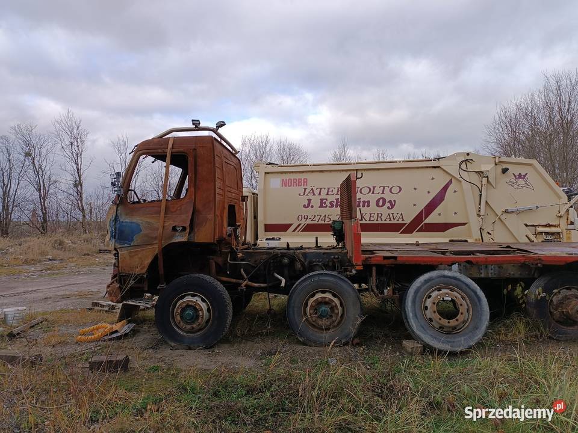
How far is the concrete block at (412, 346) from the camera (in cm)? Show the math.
Edge pixels: (402, 347), (423, 347)
Real span ≈ 25.3 cm
Apparent span = 423 - 402 = 21 px
Focal length ≈ 360 px
Distance from the camera = focal length * real span / apparent span = 360 * 25.3 / 21 = 433.7 cm
